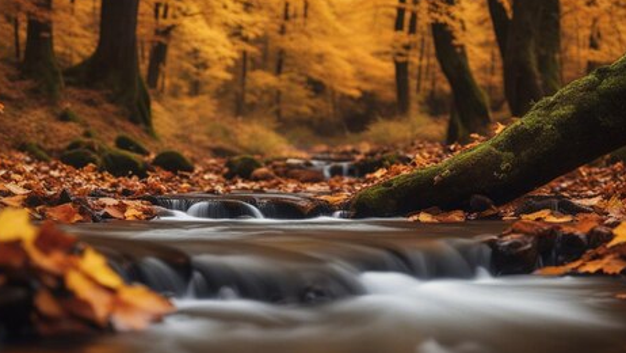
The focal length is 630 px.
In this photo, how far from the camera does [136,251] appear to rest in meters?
3.34

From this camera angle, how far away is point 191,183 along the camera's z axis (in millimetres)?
10535

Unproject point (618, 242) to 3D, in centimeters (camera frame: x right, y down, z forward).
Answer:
(182, 39, 388)

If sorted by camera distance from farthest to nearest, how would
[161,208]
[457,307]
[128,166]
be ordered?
[128,166] → [161,208] → [457,307]

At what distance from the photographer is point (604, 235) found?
4.22 meters

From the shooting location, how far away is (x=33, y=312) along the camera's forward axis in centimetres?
220

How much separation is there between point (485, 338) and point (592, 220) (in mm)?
1998

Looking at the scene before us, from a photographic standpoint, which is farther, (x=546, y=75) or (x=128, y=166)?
(x=546, y=75)

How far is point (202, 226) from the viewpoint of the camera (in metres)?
5.74

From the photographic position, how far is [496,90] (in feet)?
113

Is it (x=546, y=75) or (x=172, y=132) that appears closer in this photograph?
(x=546, y=75)

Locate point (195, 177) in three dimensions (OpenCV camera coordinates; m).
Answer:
(-2.16, 0.01, 11.60)

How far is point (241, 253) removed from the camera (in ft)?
12.4

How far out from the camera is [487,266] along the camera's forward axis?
4207mm

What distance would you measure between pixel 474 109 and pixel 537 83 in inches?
67.5

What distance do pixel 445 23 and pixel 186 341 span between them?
42.1ft

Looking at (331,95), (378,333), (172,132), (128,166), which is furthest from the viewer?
(331,95)

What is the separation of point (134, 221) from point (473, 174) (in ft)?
10.5

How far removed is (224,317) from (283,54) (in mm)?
29332

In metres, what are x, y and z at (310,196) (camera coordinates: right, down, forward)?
(-0.03, 0.27, 8.77)

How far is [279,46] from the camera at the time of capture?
97.3ft

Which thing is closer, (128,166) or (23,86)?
(128,166)

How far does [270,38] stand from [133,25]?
15491mm
